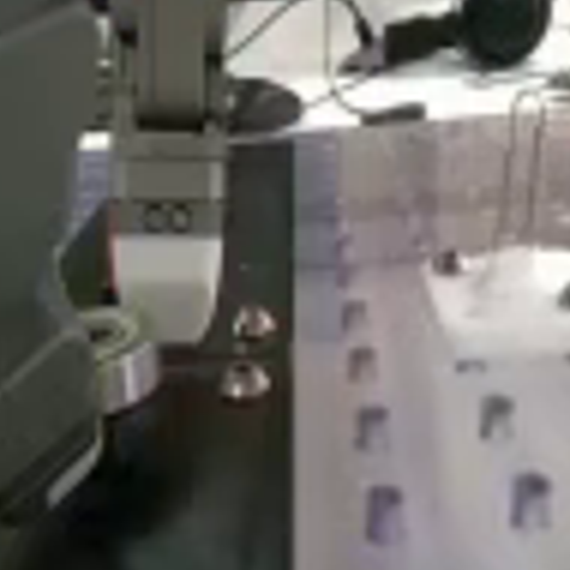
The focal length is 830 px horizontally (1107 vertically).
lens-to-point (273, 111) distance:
74 centimetres
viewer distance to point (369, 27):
106 centimetres
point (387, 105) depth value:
79 centimetres
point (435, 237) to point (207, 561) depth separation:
13 centimetres
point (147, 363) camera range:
14 centimetres
